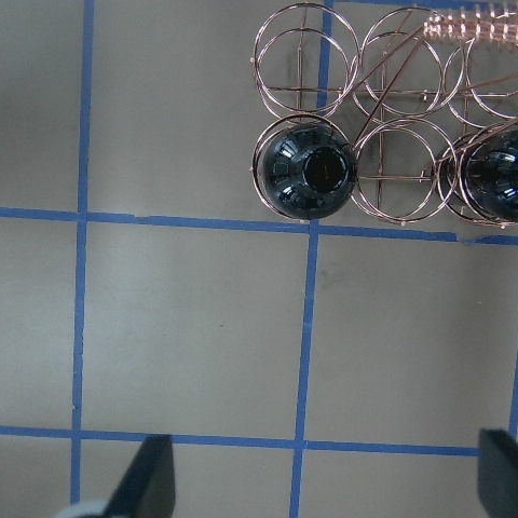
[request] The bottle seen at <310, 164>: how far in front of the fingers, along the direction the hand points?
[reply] 0.120 m
